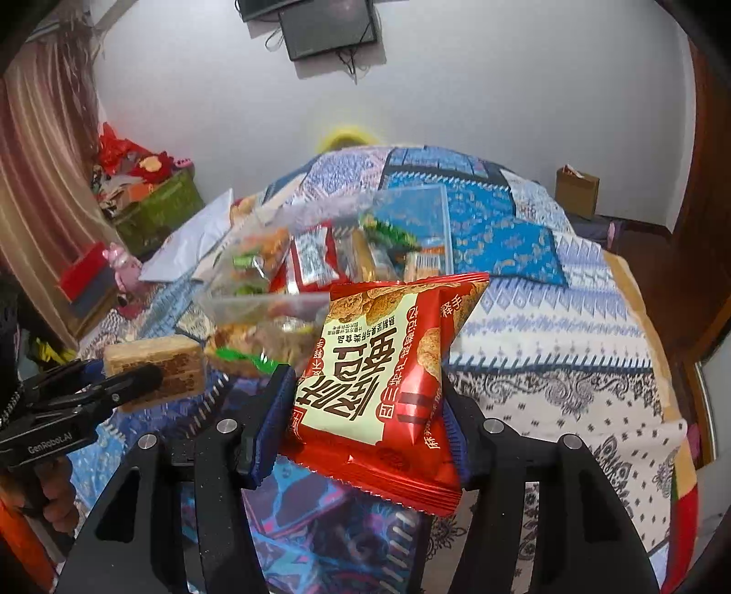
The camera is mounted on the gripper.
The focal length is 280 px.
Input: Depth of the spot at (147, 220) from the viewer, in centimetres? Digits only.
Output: 116.5
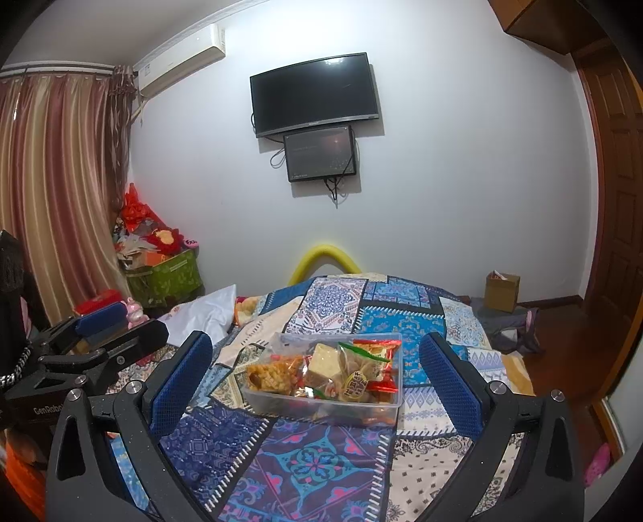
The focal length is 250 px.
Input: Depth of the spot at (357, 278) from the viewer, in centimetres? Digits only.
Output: 80.3
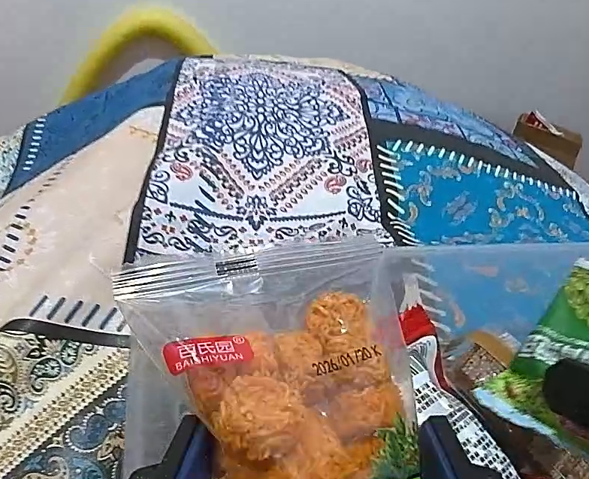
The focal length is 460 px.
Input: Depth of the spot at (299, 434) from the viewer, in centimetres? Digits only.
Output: 9.8
